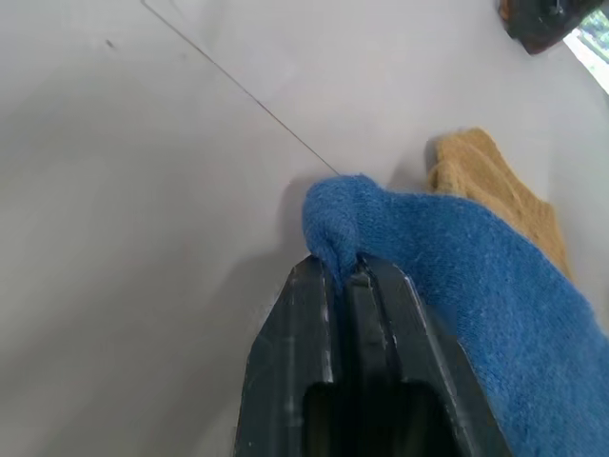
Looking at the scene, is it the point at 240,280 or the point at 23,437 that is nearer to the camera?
the point at 23,437

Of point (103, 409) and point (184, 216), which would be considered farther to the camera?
point (184, 216)

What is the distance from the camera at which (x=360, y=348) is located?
0.204ft

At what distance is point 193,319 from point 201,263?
0.049ft

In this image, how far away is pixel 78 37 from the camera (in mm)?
110

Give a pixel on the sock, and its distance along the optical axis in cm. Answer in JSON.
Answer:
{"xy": [447, 258], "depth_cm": 10.2}

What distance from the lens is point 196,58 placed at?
0.431ft

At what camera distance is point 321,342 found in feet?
0.202

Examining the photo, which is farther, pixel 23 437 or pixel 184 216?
pixel 184 216

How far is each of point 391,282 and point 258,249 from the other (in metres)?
0.047

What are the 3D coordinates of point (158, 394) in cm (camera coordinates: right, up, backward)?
(-3.2, -3.8, -8.5)

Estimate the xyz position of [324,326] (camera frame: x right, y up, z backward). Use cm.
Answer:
(0.4, -1.7, -6.4)

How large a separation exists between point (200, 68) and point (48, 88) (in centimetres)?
4.9

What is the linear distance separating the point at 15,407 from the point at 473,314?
0.104 m

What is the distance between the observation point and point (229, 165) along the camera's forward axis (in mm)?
119

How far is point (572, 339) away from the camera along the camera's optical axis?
0.115 metres

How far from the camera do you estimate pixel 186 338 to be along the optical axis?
0.092 metres

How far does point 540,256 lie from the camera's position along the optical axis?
0.417ft
